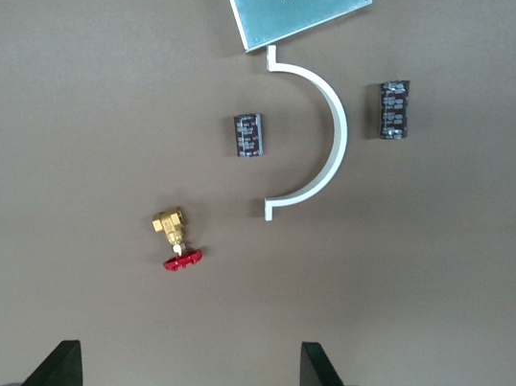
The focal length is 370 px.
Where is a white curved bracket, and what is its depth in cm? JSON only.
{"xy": [340, 136], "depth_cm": 42.0}
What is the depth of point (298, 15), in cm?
36.4
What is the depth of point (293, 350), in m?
0.56
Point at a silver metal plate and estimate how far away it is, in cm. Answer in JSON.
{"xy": [297, 12], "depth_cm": 36.3}
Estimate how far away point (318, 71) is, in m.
0.42
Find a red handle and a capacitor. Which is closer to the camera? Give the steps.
Red handle: pixel (183, 261), depth ≈ 46.5 cm
Capacitor: pixel (248, 135), depth ≈ 41.8 cm
Compare the depths: 41.8 < 46.5
Answer: capacitor
